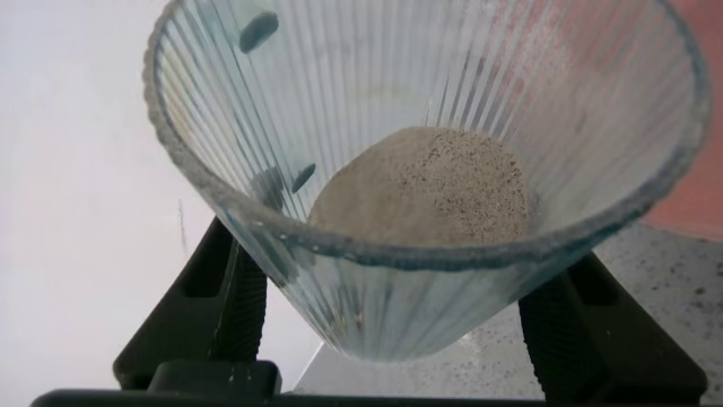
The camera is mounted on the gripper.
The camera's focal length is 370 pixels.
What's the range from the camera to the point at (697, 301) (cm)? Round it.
17

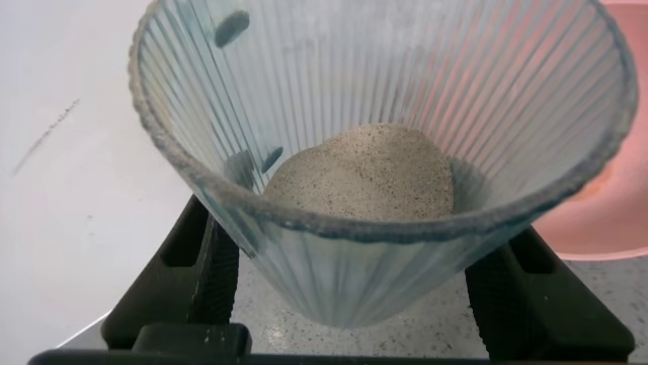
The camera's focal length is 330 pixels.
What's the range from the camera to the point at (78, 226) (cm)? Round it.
34

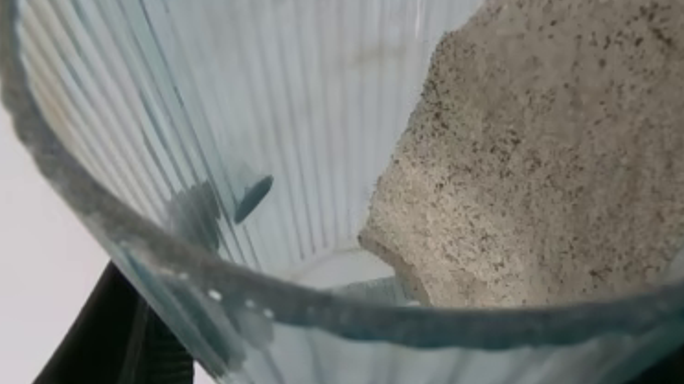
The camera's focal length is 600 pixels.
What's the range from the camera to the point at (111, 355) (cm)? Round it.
8

